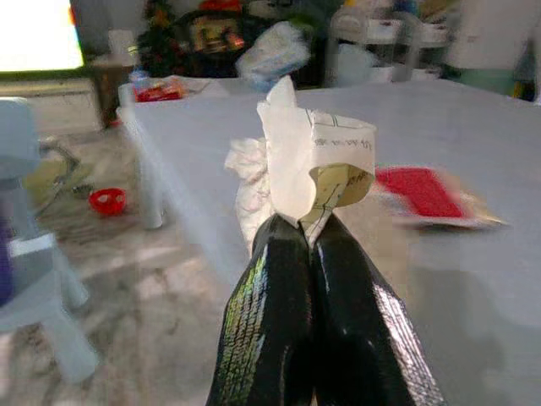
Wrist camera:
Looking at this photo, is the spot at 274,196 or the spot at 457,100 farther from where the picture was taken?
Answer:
the spot at 457,100
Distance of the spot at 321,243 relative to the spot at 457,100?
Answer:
0.925 m
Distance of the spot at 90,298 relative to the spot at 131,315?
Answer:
0.161 m
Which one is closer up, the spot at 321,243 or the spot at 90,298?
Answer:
the spot at 321,243
